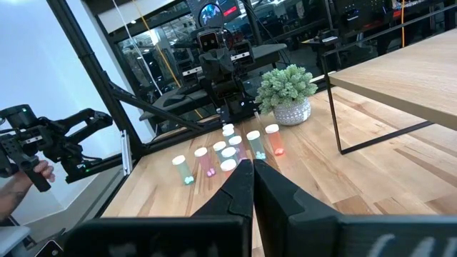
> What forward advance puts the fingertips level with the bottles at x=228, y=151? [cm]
32.8
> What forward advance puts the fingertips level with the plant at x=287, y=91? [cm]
43.1
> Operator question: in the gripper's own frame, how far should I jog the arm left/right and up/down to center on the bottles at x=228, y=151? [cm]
2.0 to the left, 15.3 down
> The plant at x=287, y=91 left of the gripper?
No
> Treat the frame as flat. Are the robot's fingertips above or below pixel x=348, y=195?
Above
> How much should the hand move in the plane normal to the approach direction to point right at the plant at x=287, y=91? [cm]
11.2 to the right, 5.1 down
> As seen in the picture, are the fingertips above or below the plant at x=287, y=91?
Below
